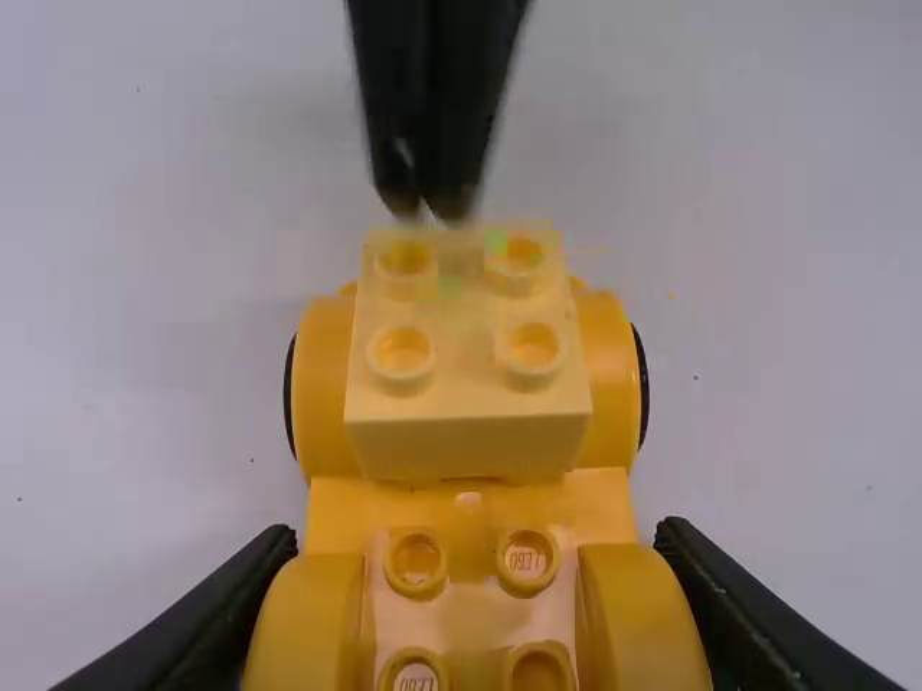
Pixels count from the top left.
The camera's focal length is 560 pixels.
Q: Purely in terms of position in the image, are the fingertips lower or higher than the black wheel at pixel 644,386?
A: Lower.
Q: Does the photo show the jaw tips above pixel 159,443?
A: No.
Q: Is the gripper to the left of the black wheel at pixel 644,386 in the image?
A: Yes.
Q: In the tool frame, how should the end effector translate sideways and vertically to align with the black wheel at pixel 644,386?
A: 0.029 m right, 0.025 m up.
